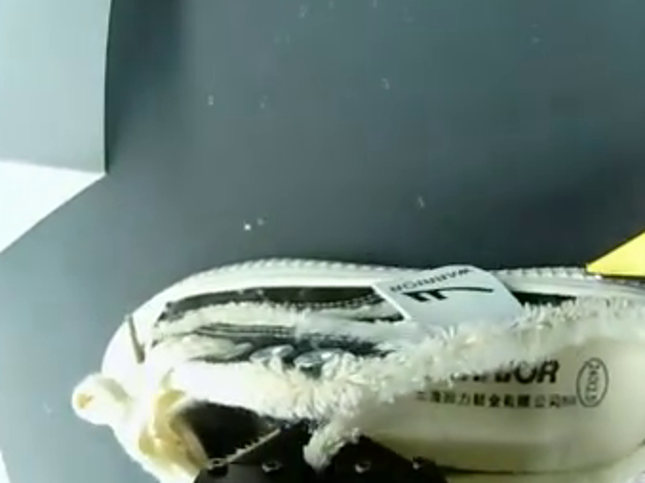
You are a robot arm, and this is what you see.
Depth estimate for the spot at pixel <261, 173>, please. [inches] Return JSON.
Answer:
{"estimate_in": 7.7}
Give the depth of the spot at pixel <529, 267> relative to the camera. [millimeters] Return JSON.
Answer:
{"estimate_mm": 143}
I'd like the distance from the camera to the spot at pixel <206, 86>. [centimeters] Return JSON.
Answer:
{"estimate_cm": 21.5}
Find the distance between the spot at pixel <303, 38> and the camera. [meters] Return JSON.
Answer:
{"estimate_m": 0.189}
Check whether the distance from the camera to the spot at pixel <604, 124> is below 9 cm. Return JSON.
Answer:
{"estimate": false}
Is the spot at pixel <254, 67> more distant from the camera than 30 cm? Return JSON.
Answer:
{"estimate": false}
